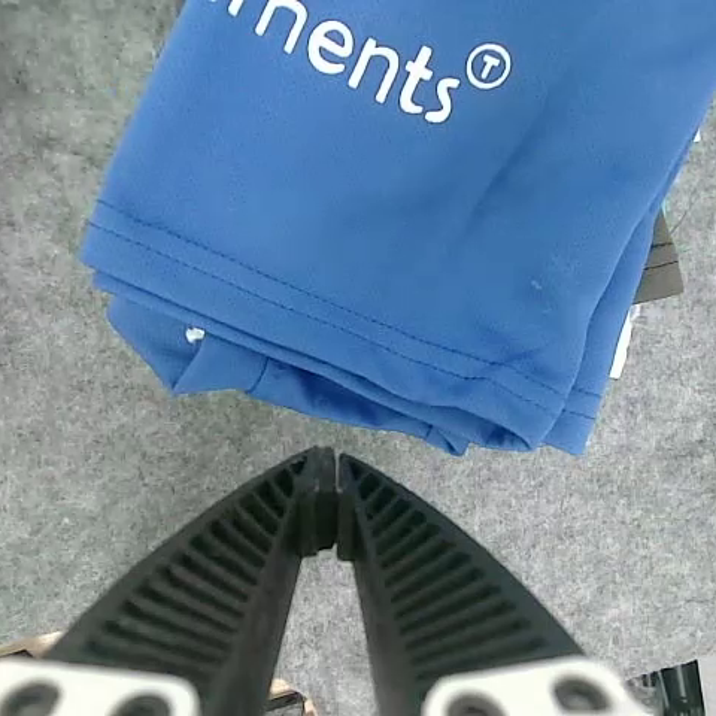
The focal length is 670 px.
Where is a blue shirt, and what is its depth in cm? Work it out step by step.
Pixel: (425, 225)
Edge pixels: (88, 227), (652, 227)
Size in pixels = 652 − 88 = 564 px
Real size ≈ 16.0 cm
Depth = focal length × real size ÷ size in pixels = 670 × 16.0 ÷ 564 = 19.0 cm
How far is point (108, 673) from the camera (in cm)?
7.4
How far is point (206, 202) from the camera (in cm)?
18.3
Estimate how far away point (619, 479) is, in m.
0.301
